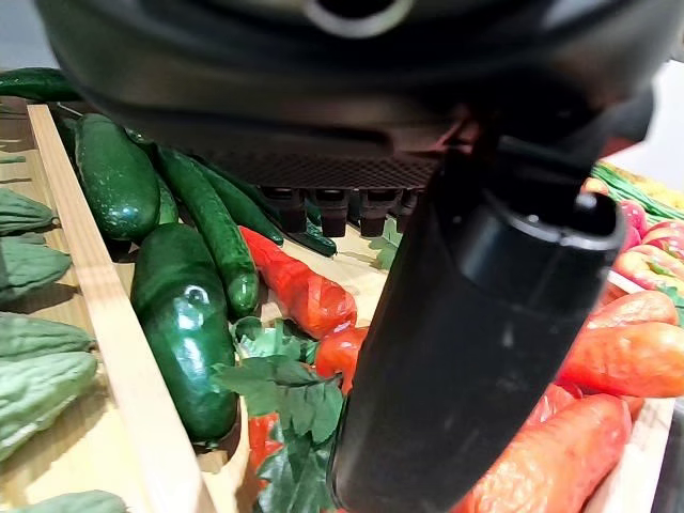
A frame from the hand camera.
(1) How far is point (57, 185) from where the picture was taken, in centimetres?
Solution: 22.4 centimetres
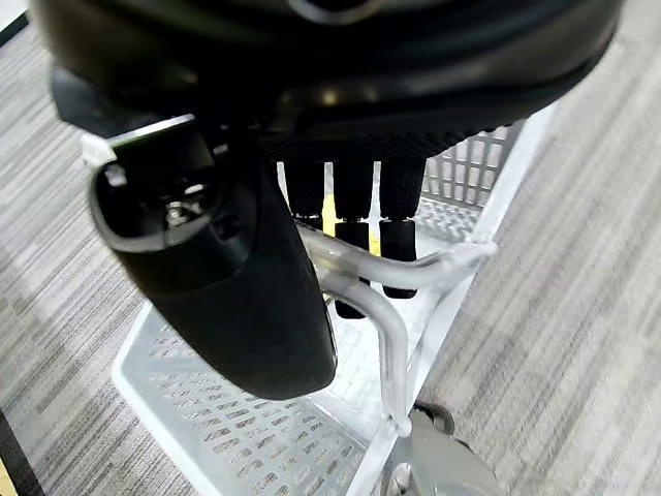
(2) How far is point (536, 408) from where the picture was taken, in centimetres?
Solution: 51.1 centimetres
